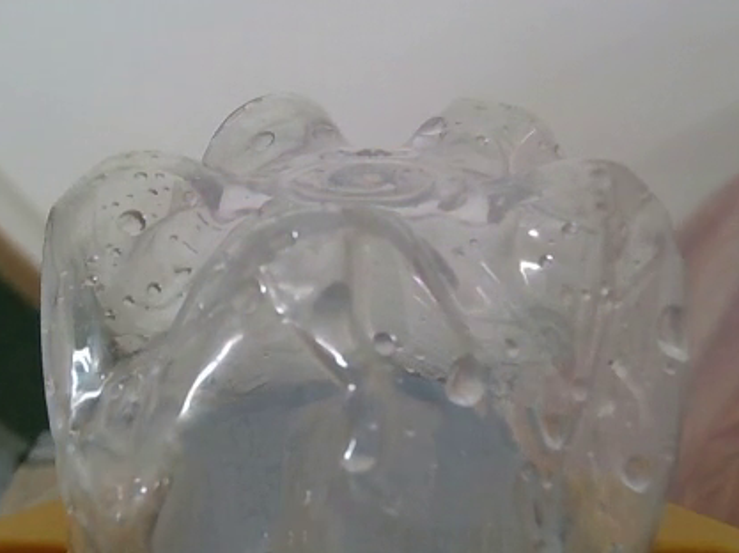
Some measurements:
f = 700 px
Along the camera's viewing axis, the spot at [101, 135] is 0.591 metres out.
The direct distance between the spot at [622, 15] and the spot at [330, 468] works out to 0.433 metres.
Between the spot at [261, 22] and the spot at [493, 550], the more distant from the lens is the spot at [261, 22].
